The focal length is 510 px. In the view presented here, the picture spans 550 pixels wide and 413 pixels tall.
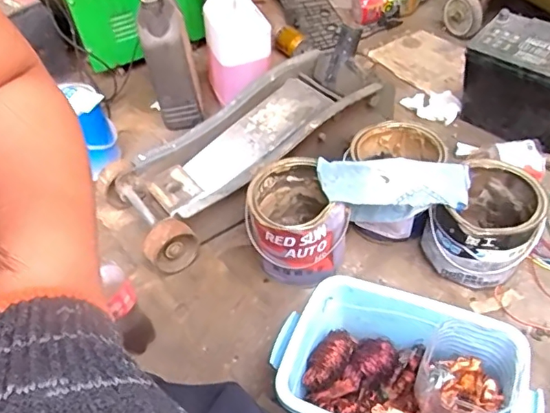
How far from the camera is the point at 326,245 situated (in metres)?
0.811

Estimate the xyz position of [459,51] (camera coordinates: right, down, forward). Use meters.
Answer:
(0.452, -0.376, 1.276)

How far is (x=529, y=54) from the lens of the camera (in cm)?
90.7

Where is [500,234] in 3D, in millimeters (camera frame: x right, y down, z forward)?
(314, 39, 712)

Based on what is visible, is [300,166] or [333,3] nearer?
[300,166]

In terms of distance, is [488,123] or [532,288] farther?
[488,123]

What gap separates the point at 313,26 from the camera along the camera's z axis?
151.5cm

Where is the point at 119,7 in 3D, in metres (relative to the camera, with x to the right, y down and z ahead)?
(-0.398, -0.511, 1.350)

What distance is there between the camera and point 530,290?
2.640 feet

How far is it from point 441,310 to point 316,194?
0.358m

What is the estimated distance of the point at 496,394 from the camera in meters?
0.566

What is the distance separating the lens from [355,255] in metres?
0.903

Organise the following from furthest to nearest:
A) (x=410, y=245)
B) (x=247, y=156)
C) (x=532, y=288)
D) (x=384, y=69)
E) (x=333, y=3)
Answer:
(x=333, y=3) > (x=384, y=69) > (x=247, y=156) > (x=410, y=245) > (x=532, y=288)

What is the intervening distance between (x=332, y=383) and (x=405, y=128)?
1.548 ft

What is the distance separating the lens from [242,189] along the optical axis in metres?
0.918

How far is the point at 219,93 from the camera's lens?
1.257m

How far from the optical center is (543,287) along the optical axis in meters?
0.803

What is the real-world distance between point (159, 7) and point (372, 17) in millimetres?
654

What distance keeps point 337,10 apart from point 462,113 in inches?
23.71

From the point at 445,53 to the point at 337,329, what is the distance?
2.920 ft

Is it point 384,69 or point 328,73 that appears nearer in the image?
point 328,73

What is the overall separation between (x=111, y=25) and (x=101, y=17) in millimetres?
29

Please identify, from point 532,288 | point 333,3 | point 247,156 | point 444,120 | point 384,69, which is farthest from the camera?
point 333,3
